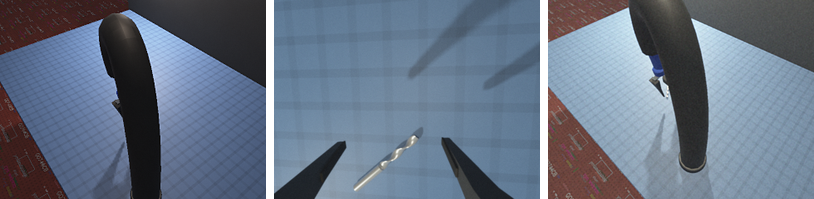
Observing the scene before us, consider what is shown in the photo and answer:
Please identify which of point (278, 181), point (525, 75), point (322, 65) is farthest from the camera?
point (278, 181)

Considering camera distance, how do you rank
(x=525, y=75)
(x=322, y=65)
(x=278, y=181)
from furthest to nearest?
(x=278, y=181) > (x=322, y=65) > (x=525, y=75)

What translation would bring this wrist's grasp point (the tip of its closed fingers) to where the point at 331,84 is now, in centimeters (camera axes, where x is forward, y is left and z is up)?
(4.7, 6.9, 4.7)

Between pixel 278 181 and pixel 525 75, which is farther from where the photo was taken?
pixel 278 181

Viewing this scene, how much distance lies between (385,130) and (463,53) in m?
0.11

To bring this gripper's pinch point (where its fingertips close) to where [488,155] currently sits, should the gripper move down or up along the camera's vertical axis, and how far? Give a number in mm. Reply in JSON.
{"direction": "down", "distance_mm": 22}

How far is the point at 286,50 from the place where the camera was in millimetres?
167

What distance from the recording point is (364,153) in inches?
6.70

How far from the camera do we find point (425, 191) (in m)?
0.17

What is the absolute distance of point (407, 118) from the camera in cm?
15.9

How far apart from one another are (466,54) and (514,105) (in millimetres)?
63

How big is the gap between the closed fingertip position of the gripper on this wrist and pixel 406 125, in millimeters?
43

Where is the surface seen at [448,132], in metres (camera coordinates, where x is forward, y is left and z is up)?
(0.155, -0.041, -0.032)

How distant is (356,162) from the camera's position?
0.567ft

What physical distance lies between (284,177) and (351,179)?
0.09 metres

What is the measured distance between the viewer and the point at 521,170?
5.92 inches

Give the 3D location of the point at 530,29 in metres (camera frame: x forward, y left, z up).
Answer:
(0.135, -0.105, 0.059)

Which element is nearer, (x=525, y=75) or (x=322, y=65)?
(x=525, y=75)

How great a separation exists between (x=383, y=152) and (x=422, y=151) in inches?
1.62

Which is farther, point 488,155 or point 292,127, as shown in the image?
point 292,127

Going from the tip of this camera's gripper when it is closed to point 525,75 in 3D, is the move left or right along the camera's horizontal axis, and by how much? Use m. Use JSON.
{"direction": "right", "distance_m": 0.114}

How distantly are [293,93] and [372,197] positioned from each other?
144 millimetres

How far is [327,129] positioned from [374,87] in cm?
7.1

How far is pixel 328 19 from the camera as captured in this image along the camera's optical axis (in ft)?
0.52

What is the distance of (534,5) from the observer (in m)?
0.13

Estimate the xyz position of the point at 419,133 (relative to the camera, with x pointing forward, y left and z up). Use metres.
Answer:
(0.159, -0.013, -0.035)

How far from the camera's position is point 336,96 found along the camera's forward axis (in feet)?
0.55
